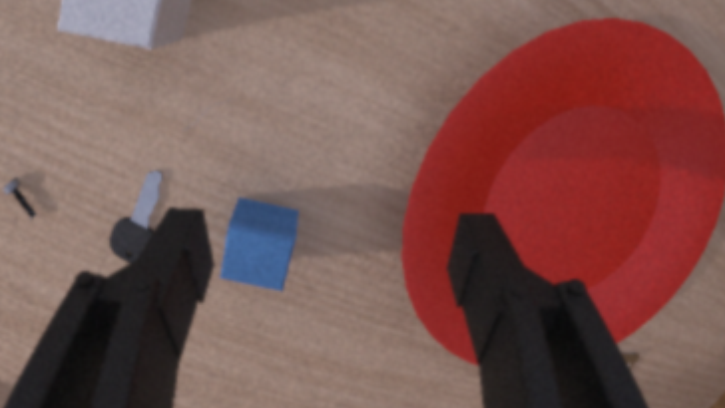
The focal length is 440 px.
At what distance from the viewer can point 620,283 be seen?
21.4cm

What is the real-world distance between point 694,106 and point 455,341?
0.528 ft

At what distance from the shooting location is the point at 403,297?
0.690ft

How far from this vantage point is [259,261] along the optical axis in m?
0.165

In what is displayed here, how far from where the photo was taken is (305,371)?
22.8 centimetres

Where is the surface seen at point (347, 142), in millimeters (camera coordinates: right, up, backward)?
(-6, 24, -174)

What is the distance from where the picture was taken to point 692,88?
6.24 inches

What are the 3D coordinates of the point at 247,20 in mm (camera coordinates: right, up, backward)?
(-42, 67, -149)

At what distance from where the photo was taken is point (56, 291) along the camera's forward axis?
19.4 cm

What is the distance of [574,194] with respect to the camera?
0.190 metres

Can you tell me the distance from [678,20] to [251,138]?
0.203 metres

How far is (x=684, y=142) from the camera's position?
17.7 centimetres

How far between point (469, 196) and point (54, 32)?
186mm

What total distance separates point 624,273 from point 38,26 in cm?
30.8
